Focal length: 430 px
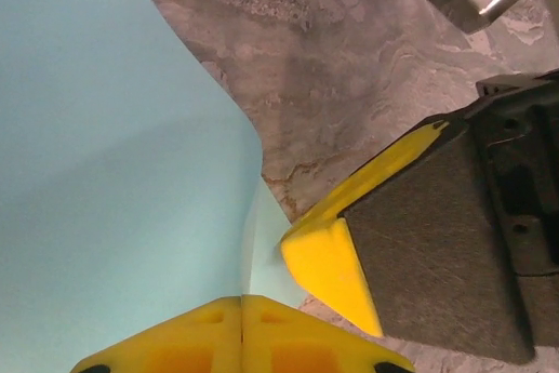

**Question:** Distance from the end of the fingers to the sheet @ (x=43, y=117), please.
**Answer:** Approximately 76 mm

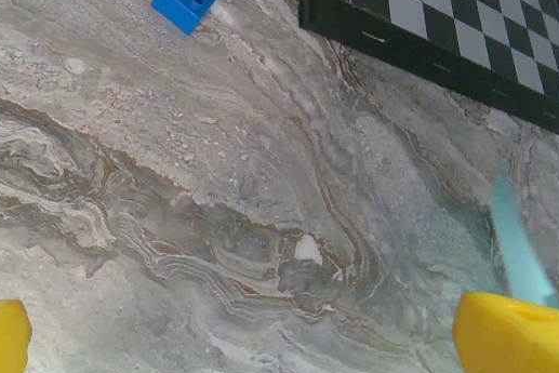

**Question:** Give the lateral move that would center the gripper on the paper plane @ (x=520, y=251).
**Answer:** Right 251 mm

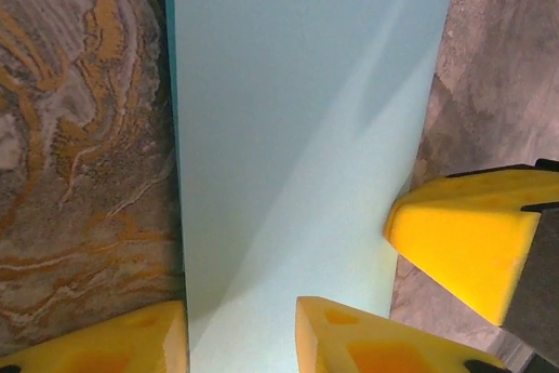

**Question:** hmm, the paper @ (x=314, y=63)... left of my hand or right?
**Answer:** Right

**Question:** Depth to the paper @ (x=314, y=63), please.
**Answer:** Approximately 97 mm

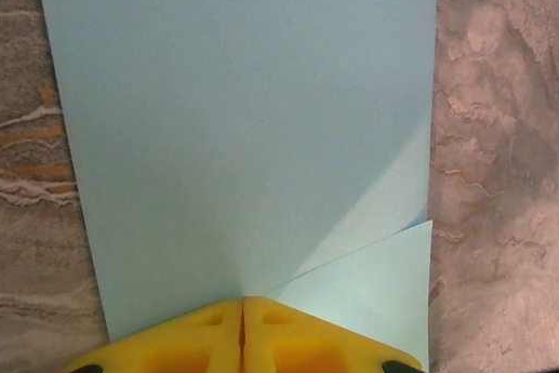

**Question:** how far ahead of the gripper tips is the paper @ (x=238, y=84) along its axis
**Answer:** Approximately 13 mm

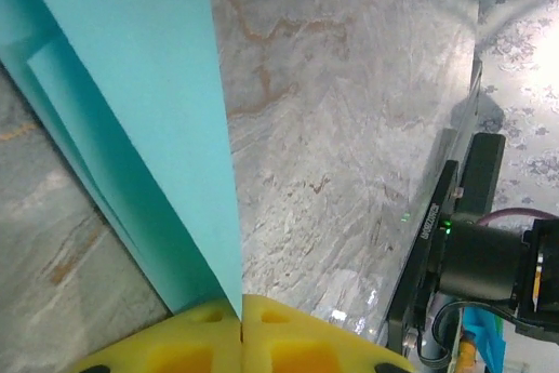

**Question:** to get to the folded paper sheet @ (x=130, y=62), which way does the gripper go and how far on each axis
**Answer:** Left 15 mm / up 59 mm / back 11 mm

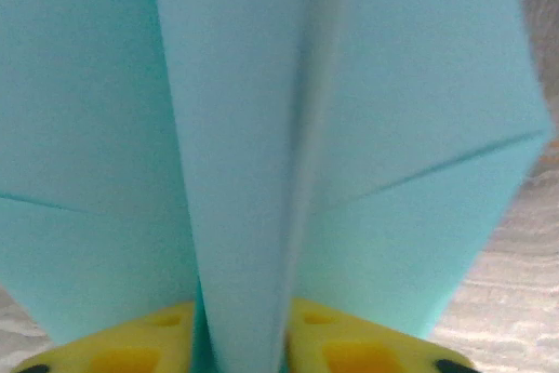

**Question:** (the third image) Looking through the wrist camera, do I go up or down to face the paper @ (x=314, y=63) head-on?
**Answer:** Up

